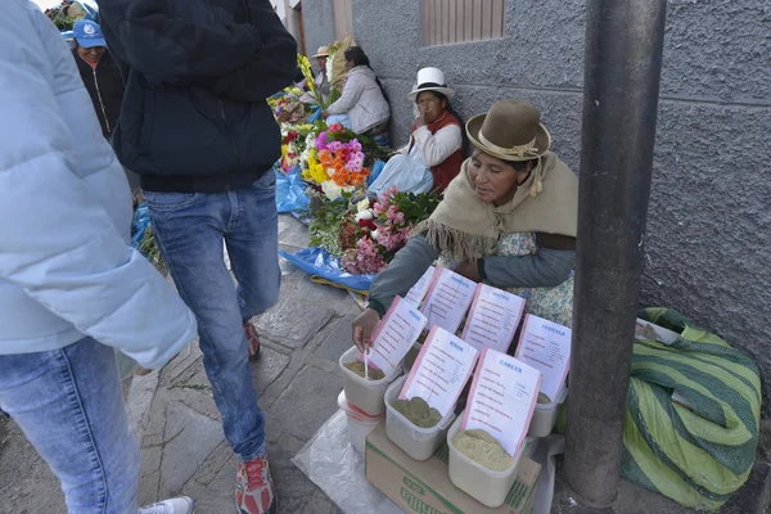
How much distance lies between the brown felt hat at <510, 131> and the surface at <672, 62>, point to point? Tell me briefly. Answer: I'd say 2.1ft.
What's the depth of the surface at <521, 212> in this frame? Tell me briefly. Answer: Maybe 6.0ft.
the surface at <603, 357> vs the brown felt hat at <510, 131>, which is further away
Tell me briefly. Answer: The brown felt hat at <510, 131>, I'd say.
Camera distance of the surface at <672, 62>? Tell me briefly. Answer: Depth: 6.1ft.
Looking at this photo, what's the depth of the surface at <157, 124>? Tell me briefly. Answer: I'd say 4.8ft.
